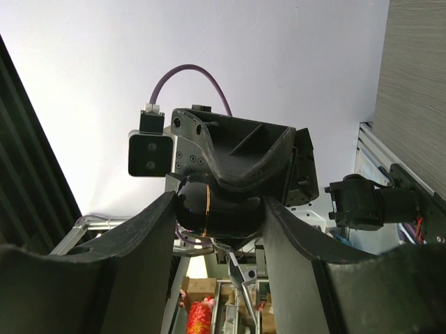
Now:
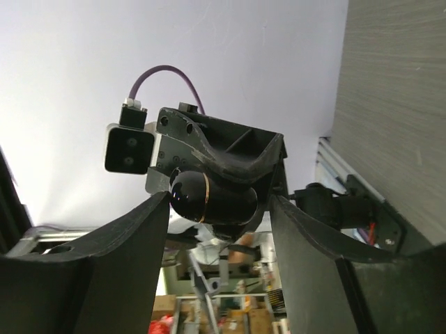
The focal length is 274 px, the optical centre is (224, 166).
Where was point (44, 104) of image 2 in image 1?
[85, 103]
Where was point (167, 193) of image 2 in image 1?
moved
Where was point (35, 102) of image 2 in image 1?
[76, 101]
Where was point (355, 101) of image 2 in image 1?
[400, 83]
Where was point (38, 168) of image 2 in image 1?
[83, 162]
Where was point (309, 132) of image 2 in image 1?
[348, 118]
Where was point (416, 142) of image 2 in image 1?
out of view
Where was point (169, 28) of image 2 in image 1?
[197, 18]
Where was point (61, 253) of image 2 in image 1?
on the gripper
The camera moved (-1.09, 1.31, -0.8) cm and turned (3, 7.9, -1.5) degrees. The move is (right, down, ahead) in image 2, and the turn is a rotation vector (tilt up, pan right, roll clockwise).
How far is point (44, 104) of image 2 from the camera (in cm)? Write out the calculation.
Match in image 1: (85, 103)
Lens distortion: small
Corrected for the turn = (85, 103) rotated by (-3, -7.9, 1.5) degrees = (37, 109)
Parallax in x = 37 - 44 = -7 px, too small to triangulate
Estimated depth ~ 71.8 cm
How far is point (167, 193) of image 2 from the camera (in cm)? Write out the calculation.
Match in image 1: it moved, so can't triangulate
Estimated depth ~ 14.4 cm
